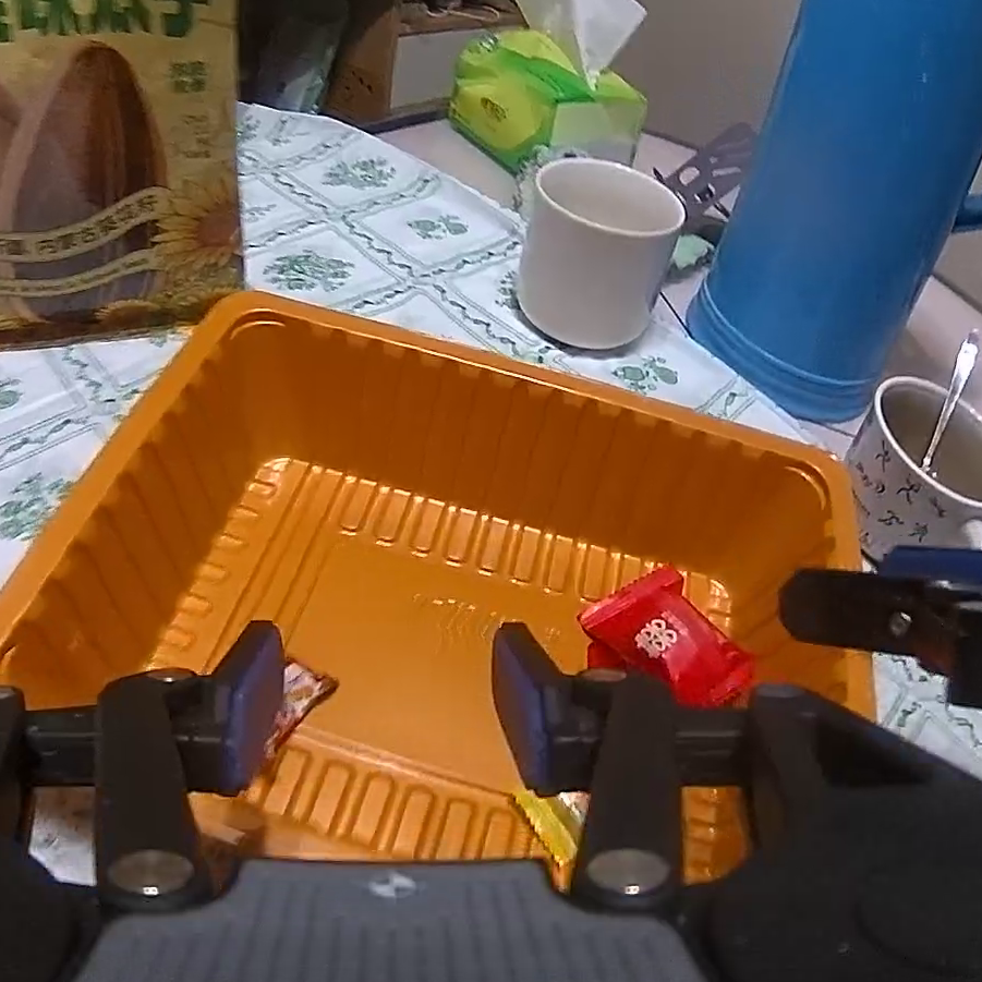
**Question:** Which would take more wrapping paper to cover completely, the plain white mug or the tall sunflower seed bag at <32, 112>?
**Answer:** the tall sunflower seed bag

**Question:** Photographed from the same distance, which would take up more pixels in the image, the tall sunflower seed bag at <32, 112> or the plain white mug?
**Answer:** the tall sunflower seed bag

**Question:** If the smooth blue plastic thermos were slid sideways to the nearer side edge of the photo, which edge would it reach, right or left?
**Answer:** right

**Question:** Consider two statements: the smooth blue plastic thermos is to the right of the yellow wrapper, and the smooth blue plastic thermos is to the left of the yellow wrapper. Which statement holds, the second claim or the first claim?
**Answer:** the first claim

